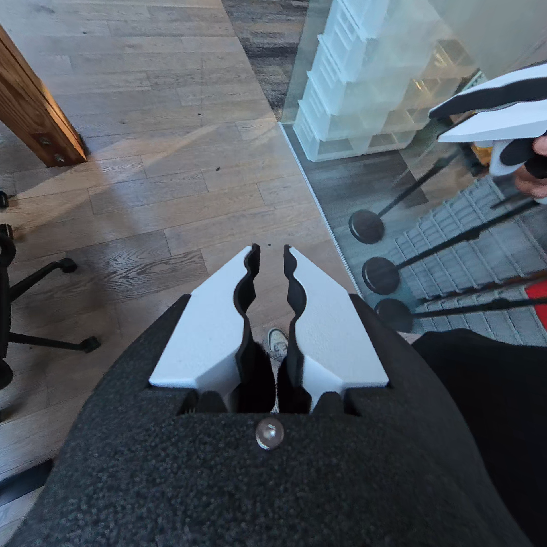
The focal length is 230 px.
- For this image, determine the depth of pixel [368, 71].
- 1.095m, roughly.
- For this image, determine the depth of pixel [68, 146].
- 1.150m, roughly.
- For this image, determine the depth of pixel [62, 236].
- 1.127m, roughly.
- For this image, determine the depth of pixel [33, 97].
- 0.928m, roughly.
- For this image, determine the depth of pixel [57, 3].
- 1.539m, roughly.
